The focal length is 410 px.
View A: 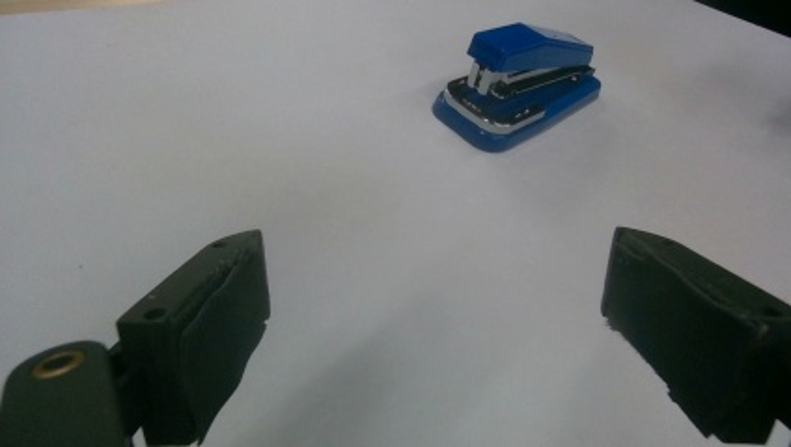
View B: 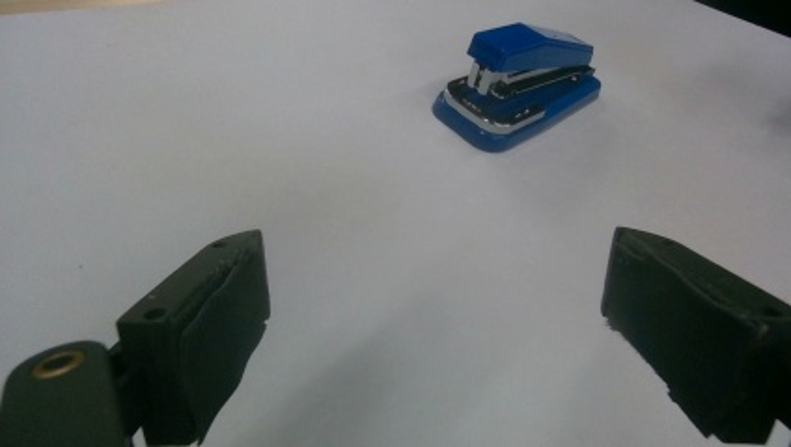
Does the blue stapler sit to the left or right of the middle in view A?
Right
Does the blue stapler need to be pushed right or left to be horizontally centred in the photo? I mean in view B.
Left
